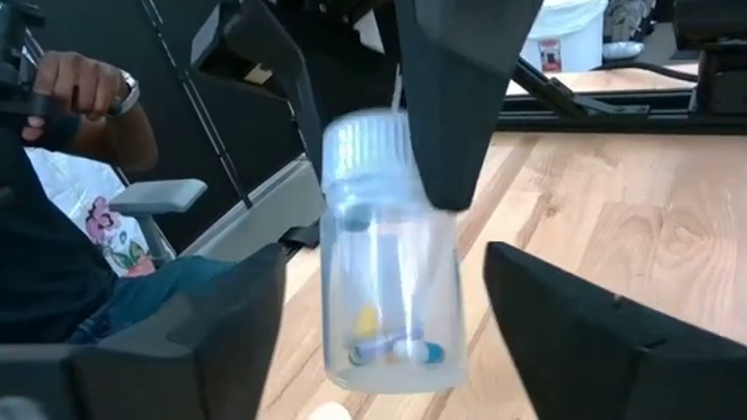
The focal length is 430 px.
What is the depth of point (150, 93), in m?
1.964
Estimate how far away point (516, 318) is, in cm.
9.0
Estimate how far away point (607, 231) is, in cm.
36.6
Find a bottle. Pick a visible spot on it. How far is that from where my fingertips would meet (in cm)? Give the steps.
Where the fingertips would meet: at (383, 258), depth ≈ 10.9 cm
Bottle: at (395, 345), depth ≈ 8.6 cm
Forward = object depth - fingertip depth = 8.6 - 10.9 = -2.3 cm
Right of the fingertips ≈ 0.0 cm
Down from the fingertips ≈ 1.4 cm
Distance = sqrt(forward^2 + right^2 + down^2) = sqrt((-2.3)^2 + 0.0^2 + 1.4^2) = 2.7 cm
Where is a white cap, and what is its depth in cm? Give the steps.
Location: (365, 137)
Edge pixels: (323, 152), (410, 141)
Span in the image = sqrt((410 - 323)^2 + (152 - 141)^2) = 88 px
Actual span ≈ 2.2 cm
Distance from the camera = focal length * actual span / span in the image = 430 * 2.2 / 88 = 10.8 cm
